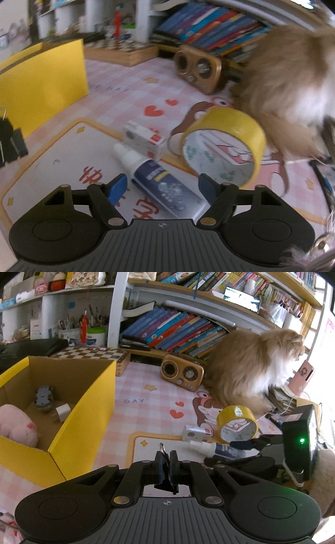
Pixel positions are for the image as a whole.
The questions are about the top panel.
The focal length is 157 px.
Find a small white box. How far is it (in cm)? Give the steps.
Location: (144, 140)
Endpoints: (123, 128), (163, 152)
Span in the image = √((163 − 123)² + (152 − 128)²) = 47 px
True span ≈ 5.7 cm
Depth = focal length × true span / span in the image = 157 × 5.7 / 47 = 19.0 cm
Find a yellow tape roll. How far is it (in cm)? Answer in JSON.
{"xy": [226, 142], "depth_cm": 22.6}
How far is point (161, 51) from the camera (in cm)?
50.1
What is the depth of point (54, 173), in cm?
16.0
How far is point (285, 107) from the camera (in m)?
0.22
